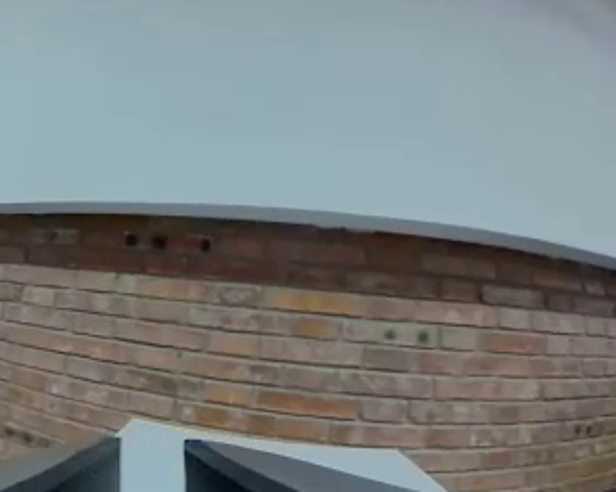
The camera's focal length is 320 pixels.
- How far is point (72,158) from me, looking through this camera?
- Around 0.605 m
- Is point (164,158) nearer the camera than point (154,463) is?
- Nope
- Could you check which is nearer to the camera, point (336,9) or point (384,436)?
- Point (384,436)
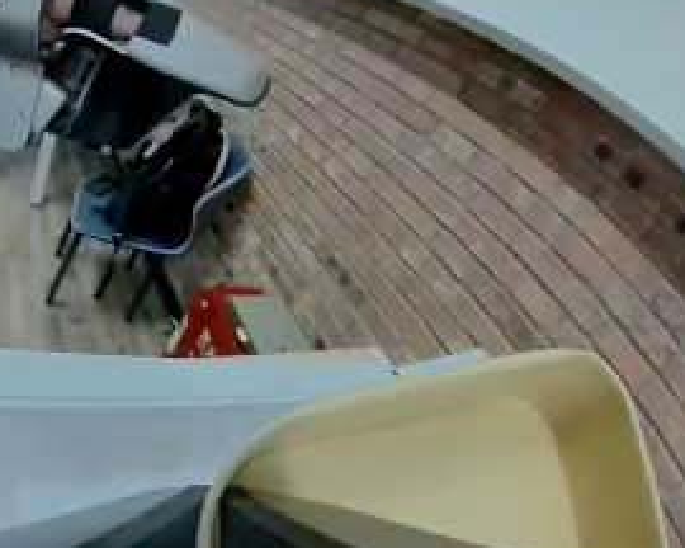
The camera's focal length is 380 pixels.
- How far is point (125,140) from me, looking through this camera?
- Around 0.197 m
- Is point (260,333) nearer the camera than point (298,72) is?
- Yep
- Could you check which is nearer to the camera, point (374,3) or point (153,252)?
- Point (374,3)
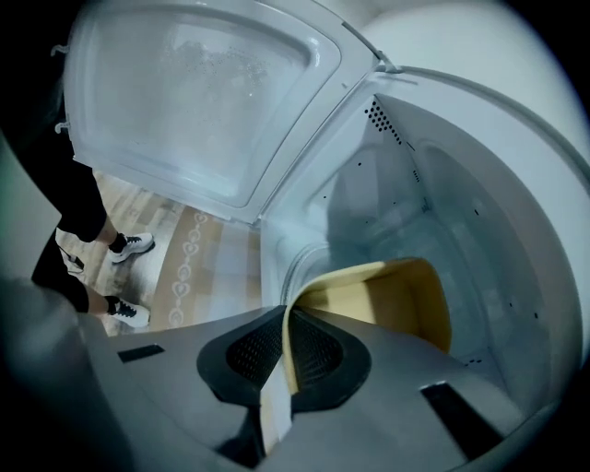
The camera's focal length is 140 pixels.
- How far is point (359,226) from me, looking through this camera?
- Around 0.274 m
- Is point (416,176) nearer the camera than point (405,213) is?
- Yep
- Could you check which is nearer to the camera, point (271,151) or point (417,182)?
- Point (271,151)
